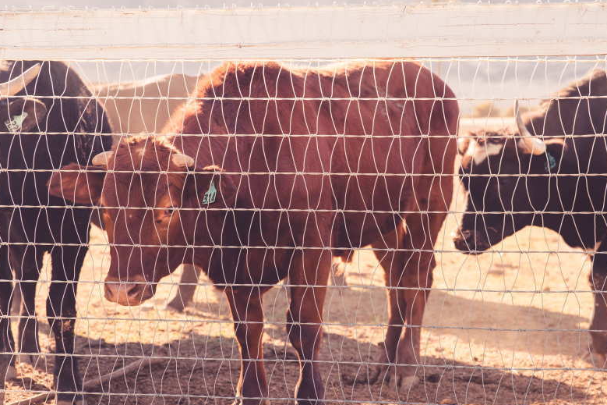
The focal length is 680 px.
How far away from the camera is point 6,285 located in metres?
4.41

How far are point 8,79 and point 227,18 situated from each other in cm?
223

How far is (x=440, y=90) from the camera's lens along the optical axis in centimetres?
541

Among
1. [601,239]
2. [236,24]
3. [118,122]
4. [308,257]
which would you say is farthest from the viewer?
[118,122]

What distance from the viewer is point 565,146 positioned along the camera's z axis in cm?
548

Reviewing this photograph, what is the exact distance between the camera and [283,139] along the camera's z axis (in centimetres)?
387

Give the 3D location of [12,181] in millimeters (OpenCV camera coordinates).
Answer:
(-1886, -136, 4388)

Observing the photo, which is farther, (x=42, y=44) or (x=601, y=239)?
(x=601, y=239)

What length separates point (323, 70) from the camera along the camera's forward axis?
4.72 m

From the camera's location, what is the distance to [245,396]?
4.12 meters

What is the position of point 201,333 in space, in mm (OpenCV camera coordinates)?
(-909, 1165, 6070)

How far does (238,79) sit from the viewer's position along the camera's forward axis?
409 cm

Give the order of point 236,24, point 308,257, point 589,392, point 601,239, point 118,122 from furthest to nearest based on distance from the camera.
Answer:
point 118,122, point 601,239, point 589,392, point 308,257, point 236,24

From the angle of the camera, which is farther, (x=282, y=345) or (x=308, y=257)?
(x=282, y=345)

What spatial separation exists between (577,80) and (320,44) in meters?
3.39

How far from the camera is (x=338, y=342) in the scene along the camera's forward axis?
5.82 metres

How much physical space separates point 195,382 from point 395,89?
2605mm

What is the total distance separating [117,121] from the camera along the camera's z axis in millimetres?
7349

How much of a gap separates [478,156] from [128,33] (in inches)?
133

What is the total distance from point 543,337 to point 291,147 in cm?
354

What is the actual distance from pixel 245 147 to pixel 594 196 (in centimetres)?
332

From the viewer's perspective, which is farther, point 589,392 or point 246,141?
point 589,392

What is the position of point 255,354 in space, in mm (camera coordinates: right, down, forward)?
(-294, 924, 4154)
